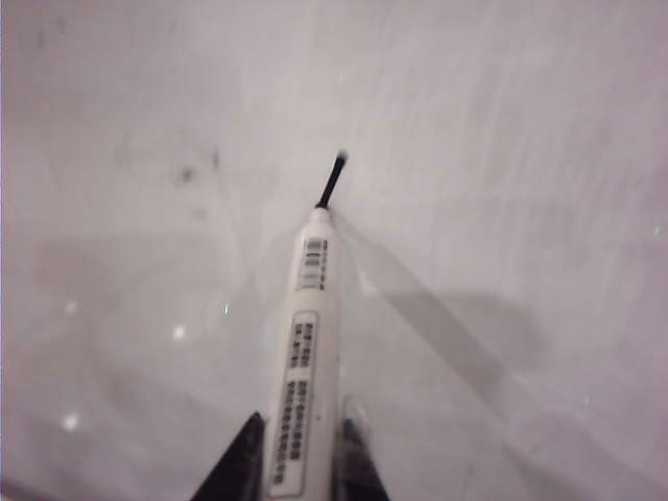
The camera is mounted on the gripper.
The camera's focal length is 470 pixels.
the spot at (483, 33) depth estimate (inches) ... 5.7
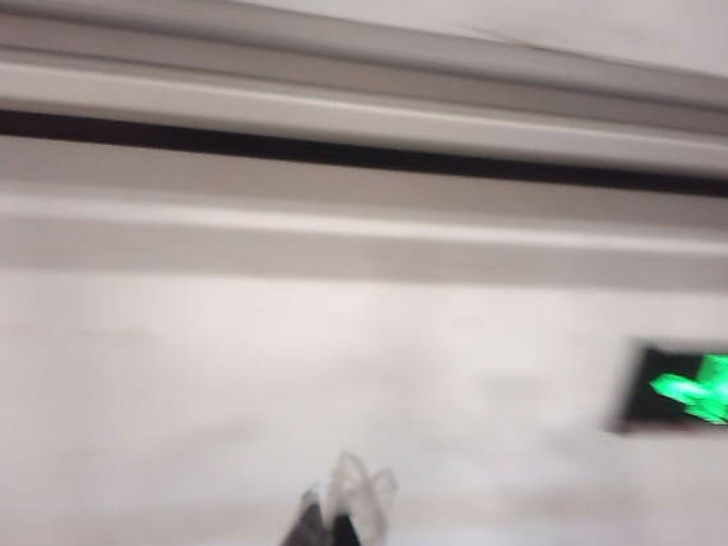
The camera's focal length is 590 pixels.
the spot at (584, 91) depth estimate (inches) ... 13.6
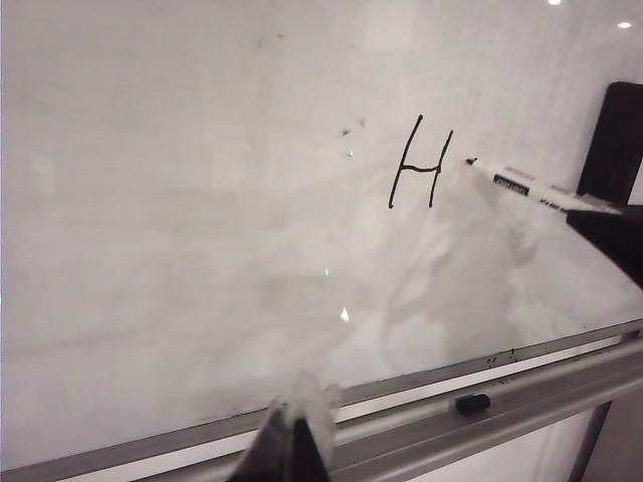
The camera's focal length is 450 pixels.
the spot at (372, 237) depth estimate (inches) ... 14.3
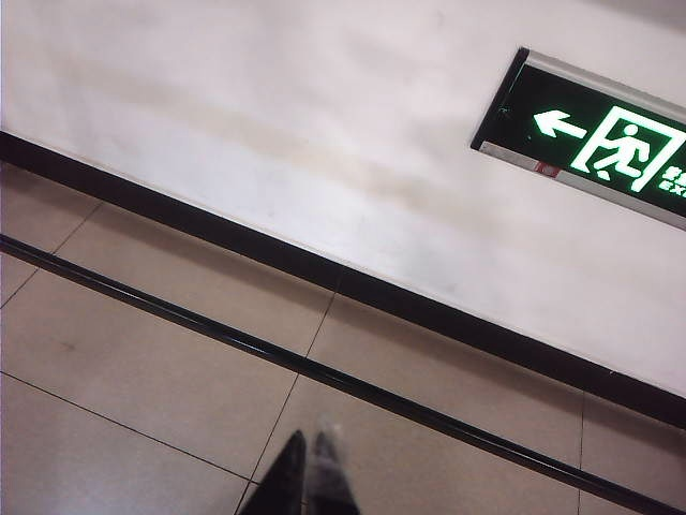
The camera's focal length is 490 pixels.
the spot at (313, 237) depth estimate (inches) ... 27.2
